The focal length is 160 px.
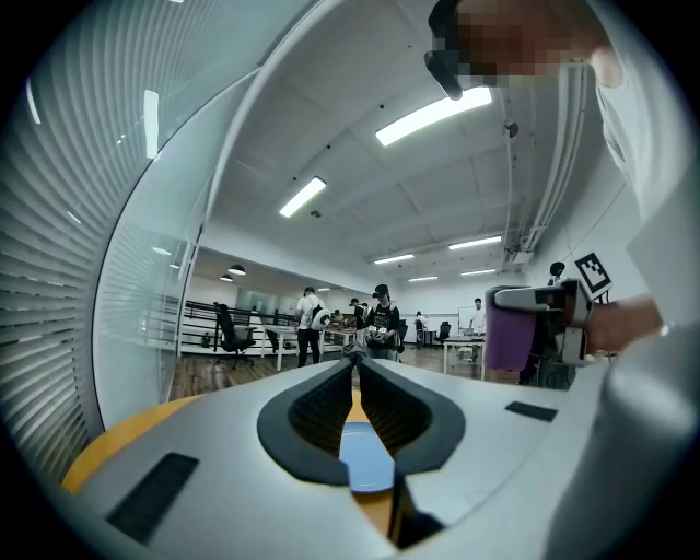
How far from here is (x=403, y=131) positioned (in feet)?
4.338

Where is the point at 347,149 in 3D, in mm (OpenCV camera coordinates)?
(-90, -2185, 2391)

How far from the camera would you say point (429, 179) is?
2858 mm

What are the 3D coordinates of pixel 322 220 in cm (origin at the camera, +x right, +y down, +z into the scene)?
(-83.6, -158.7, 437.0)

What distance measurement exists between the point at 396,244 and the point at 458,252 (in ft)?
7.290

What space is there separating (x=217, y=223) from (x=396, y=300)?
247.53 inches

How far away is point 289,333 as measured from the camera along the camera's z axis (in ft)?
9.311

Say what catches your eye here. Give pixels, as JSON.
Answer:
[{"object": "plate", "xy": [366, 465]}]

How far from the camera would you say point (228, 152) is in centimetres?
140.3

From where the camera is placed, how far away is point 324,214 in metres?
4.163

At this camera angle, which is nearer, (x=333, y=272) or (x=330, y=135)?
(x=330, y=135)

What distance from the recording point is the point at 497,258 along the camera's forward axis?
4986 mm

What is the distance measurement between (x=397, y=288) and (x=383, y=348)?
5047 millimetres

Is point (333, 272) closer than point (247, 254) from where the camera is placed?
No

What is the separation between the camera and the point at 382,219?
13.916 feet

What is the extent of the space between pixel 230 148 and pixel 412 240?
16.234ft

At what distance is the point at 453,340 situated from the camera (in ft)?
9.066

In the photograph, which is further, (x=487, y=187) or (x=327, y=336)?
(x=327, y=336)
